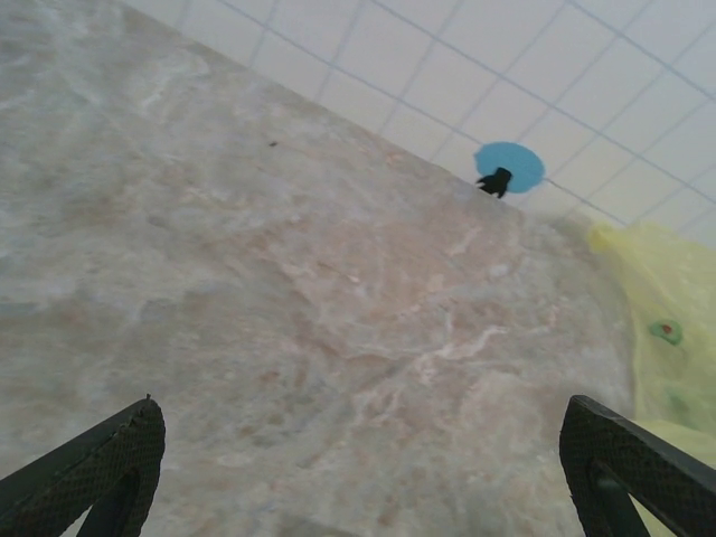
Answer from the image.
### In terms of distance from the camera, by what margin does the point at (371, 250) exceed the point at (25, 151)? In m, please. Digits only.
0.095

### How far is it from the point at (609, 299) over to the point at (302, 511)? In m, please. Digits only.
0.433

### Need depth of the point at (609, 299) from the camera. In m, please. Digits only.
0.499

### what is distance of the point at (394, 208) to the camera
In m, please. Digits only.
0.405

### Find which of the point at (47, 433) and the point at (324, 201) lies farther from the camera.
point at (324, 201)

